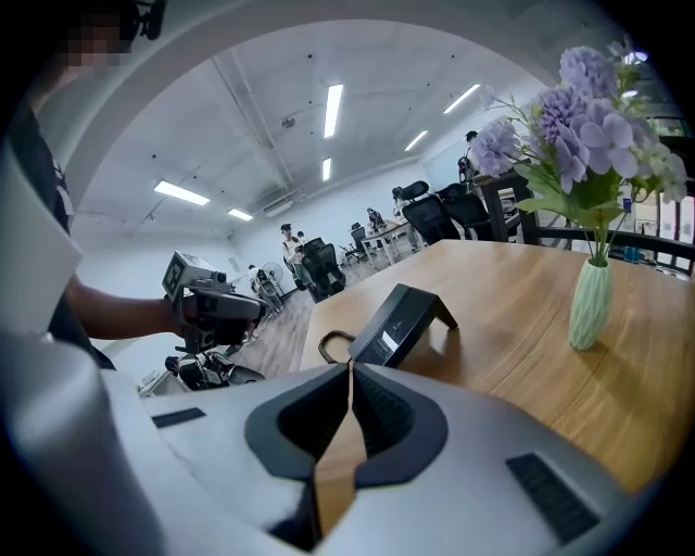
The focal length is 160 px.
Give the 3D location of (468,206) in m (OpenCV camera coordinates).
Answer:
(1.052, -0.666, 1.201)

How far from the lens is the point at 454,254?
0.590 meters

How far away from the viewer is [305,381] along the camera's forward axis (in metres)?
0.078

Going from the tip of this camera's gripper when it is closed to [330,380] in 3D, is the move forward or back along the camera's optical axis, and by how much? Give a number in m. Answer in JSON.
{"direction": "back", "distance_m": 0.019}

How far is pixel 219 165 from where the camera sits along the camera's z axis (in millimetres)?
2257

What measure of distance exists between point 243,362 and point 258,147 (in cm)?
391.9

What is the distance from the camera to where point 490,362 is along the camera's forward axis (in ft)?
0.618

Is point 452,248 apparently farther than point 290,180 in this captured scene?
No

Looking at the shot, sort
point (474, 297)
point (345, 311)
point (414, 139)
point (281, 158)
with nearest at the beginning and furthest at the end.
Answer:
point (474, 297)
point (345, 311)
point (281, 158)
point (414, 139)

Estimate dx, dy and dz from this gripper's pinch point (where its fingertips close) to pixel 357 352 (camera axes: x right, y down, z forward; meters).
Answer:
(0.022, 0.090, 0.209)

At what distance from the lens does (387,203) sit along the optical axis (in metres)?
5.017

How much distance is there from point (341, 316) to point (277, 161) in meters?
4.277

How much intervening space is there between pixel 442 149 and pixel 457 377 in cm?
620.3

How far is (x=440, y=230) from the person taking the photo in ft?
4.450

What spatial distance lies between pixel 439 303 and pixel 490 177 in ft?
1.881

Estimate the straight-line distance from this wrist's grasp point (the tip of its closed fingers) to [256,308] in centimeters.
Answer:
16.8

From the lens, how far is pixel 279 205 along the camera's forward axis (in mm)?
4670

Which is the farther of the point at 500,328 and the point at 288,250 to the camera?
the point at 288,250

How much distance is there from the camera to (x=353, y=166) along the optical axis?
15.391 ft

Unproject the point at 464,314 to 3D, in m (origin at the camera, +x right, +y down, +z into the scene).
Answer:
(0.243, 0.070, 0.306)

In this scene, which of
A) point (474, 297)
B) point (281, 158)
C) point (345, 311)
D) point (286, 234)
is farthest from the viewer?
point (281, 158)

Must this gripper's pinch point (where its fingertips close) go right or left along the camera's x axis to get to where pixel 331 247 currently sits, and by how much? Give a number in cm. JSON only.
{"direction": "left", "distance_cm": 25.6}

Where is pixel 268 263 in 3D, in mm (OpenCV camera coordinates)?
(-2650, -590, 4984)

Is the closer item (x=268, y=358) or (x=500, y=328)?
(x=500, y=328)

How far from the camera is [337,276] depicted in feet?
7.780

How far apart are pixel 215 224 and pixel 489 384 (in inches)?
237.93

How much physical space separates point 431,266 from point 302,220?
16.724ft
